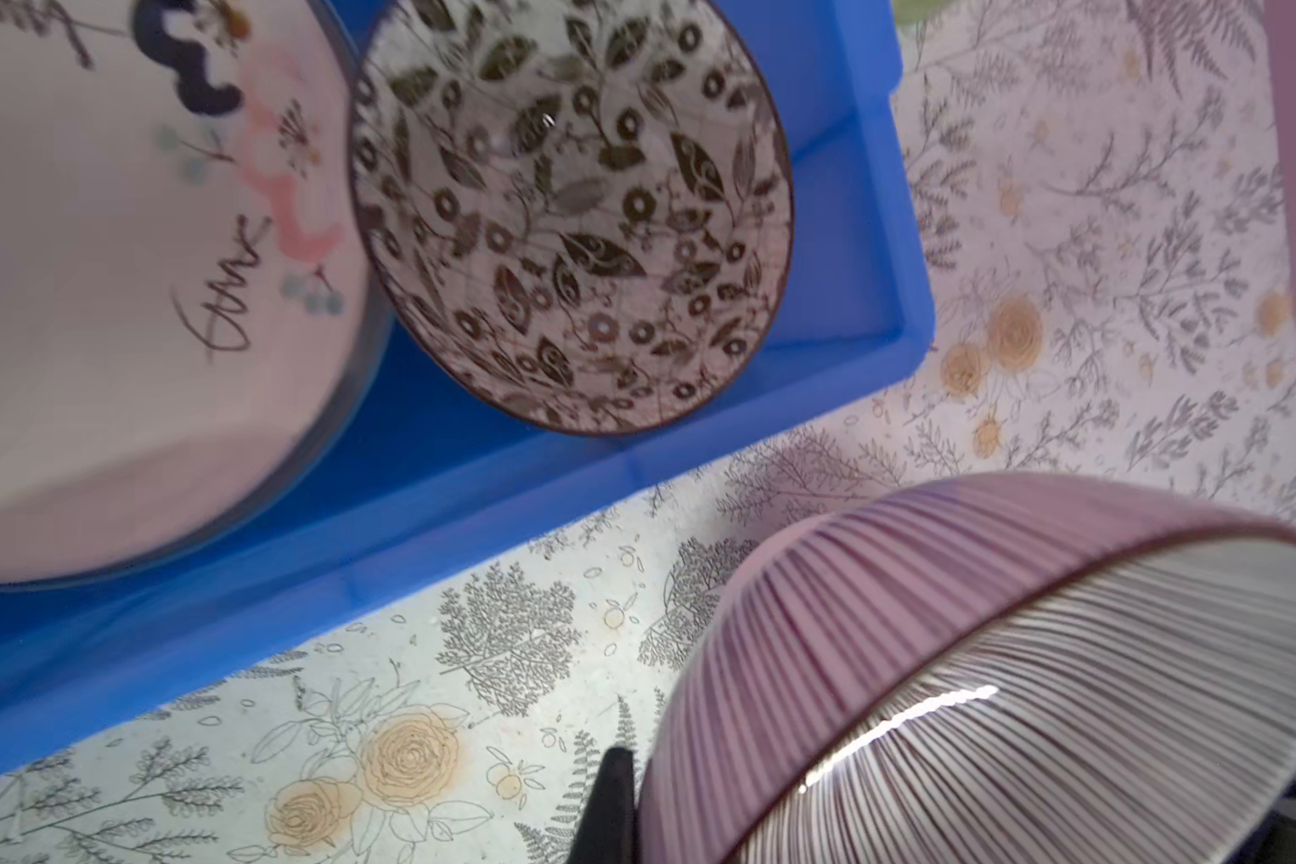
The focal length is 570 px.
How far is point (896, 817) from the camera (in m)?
0.127
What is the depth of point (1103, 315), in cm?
33.7
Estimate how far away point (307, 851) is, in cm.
23.0
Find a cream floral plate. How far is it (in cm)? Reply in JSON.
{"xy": [573, 172], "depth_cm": 19.2}
